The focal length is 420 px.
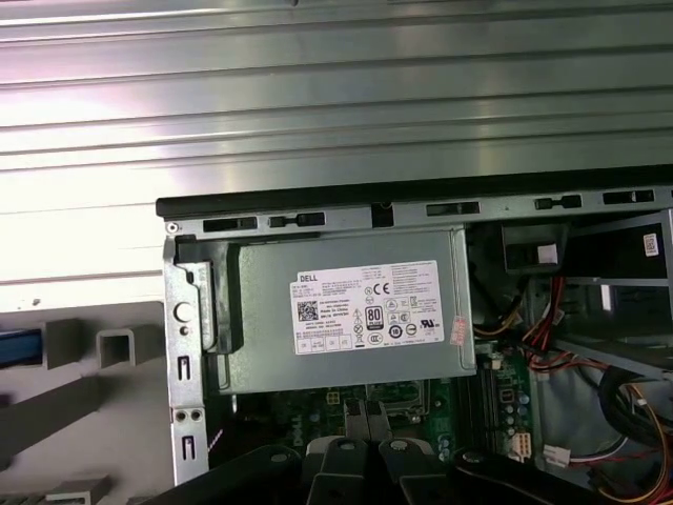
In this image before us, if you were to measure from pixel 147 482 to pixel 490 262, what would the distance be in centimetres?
36.0

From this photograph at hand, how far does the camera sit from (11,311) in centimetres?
37.2

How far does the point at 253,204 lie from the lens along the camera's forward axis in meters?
0.21

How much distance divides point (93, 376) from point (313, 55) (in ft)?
1.16

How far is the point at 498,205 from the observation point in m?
0.21

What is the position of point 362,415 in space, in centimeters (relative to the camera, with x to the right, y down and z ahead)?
(0.9, 5.6, 14.8)

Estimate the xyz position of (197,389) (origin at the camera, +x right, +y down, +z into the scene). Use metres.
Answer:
(-0.067, 0.063, 0.199)

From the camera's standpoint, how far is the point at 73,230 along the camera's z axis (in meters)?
0.38

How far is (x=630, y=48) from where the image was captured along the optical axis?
39.2 cm

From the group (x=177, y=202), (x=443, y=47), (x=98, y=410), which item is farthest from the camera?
(x=443, y=47)

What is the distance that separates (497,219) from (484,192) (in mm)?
16

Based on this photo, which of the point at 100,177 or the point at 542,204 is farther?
the point at 100,177

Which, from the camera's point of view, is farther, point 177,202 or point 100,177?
point 100,177

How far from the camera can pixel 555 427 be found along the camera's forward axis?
369 mm

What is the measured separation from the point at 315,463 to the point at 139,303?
12.18 inches

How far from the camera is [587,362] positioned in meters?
0.34

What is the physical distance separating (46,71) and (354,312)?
15.00 inches

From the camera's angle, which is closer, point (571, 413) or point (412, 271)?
point (412, 271)

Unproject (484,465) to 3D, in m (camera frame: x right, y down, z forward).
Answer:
(0.037, 0.052, 0.103)

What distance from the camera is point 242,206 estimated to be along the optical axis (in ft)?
0.68

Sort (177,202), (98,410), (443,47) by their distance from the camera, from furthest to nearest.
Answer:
(443,47) > (98,410) > (177,202)

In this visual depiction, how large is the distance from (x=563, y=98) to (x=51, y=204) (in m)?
0.49

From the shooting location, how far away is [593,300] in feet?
1.21
